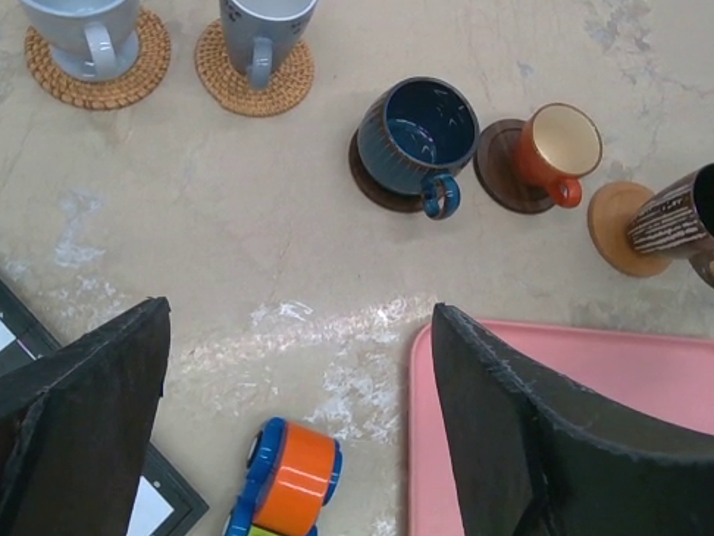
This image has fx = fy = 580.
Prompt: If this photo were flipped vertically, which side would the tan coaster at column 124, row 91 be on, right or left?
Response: left

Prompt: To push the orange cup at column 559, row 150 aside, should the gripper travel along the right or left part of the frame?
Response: right

